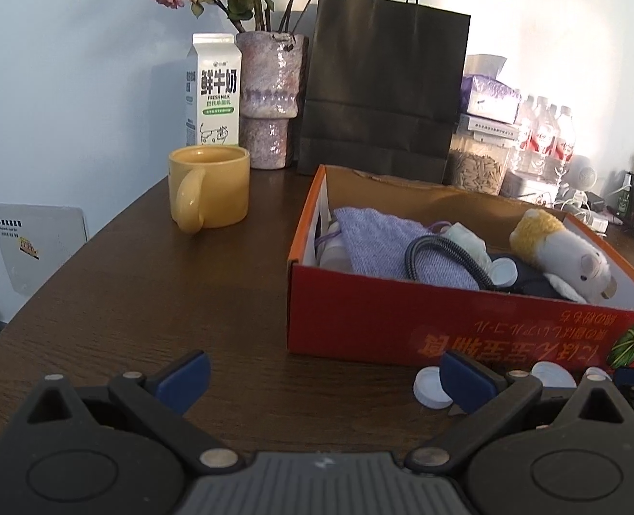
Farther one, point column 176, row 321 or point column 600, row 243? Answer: Point column 600, row 243 sits farther back.
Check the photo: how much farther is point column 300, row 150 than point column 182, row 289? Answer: About 29.8cm further away.
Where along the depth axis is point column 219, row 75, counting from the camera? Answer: Looks like 48.1cm.
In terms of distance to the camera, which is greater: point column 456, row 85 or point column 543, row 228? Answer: That's point column 456, row 85.
